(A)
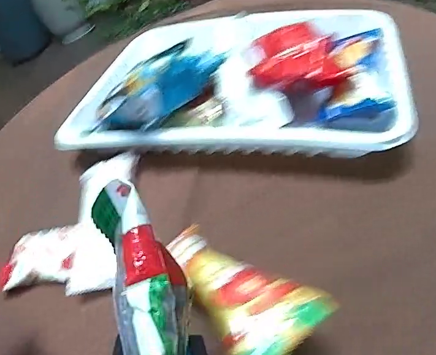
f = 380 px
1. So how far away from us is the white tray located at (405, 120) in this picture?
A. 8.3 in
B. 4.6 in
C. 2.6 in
A. 8.3 in
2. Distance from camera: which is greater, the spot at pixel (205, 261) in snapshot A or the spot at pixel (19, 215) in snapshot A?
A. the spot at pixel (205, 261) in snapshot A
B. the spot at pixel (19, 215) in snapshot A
B. the spot at pixel (19, 215) in snapshot A
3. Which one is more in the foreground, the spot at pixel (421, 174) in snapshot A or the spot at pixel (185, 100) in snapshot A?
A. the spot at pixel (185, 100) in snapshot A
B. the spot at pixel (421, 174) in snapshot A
B. the spot at pixel (421, 174) in snapshot A
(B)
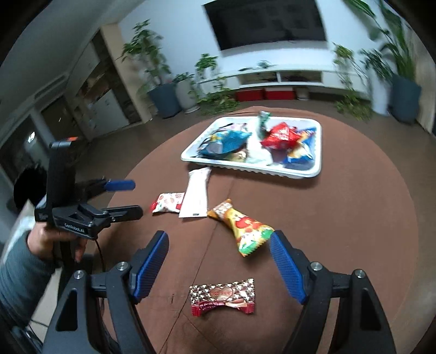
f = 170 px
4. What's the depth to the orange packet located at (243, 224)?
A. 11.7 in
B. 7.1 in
B. 7.1 in
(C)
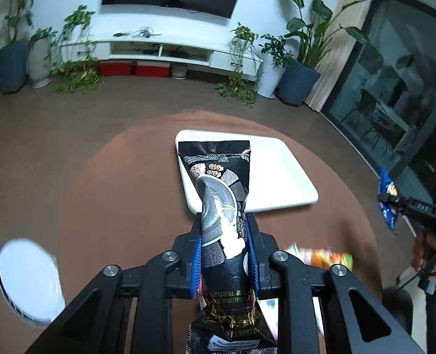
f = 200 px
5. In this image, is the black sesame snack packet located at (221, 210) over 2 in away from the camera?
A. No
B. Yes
B. Yes
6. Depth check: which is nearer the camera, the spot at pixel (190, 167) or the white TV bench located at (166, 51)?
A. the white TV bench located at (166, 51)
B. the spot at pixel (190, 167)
B. the spot at pixel (190, 167)
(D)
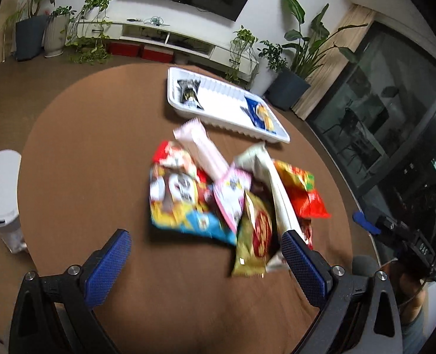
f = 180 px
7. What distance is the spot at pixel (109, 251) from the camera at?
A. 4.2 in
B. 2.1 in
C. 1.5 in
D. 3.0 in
D. 3.0 in
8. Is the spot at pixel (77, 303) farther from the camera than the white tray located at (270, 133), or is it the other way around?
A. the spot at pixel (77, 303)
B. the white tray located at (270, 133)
B. the white tray located at (270, 133)
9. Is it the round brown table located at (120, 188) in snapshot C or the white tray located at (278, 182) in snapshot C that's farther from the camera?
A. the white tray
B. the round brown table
A. the white tray
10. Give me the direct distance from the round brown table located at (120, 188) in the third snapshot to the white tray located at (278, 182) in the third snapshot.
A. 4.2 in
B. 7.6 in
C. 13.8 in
C. 13.8 in
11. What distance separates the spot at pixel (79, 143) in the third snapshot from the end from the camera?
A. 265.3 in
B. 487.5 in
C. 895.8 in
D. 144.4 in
D. 144.4 in
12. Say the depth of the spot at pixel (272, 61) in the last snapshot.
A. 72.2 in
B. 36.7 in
A. 72.2 in
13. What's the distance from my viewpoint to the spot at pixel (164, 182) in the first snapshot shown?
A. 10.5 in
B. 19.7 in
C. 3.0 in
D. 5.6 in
A. 10.5 in
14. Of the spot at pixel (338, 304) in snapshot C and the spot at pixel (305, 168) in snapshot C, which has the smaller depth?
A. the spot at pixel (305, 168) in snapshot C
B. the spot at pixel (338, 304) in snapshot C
B. the spot at pixel (338, 304) in snapshot C
